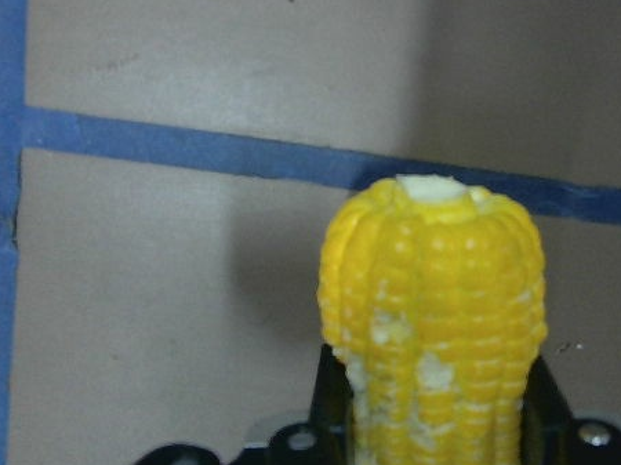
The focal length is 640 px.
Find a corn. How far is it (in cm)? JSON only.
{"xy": [434, 316], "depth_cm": 12.1}
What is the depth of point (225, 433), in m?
0.176
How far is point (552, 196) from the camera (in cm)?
16.9
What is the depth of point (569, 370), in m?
0.179
